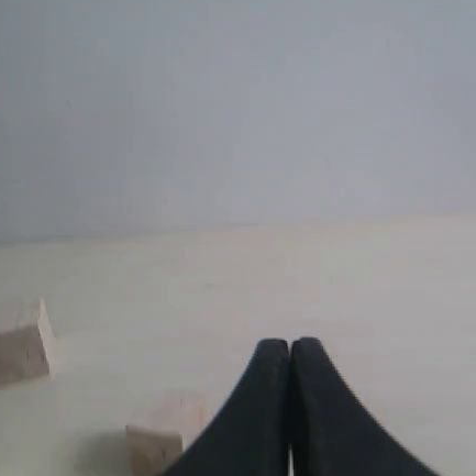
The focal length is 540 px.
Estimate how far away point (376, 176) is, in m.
0.69
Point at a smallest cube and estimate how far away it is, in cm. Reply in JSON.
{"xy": [14, 338], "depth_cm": 44.6}
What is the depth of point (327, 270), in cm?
60.6
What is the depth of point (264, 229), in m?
0.71
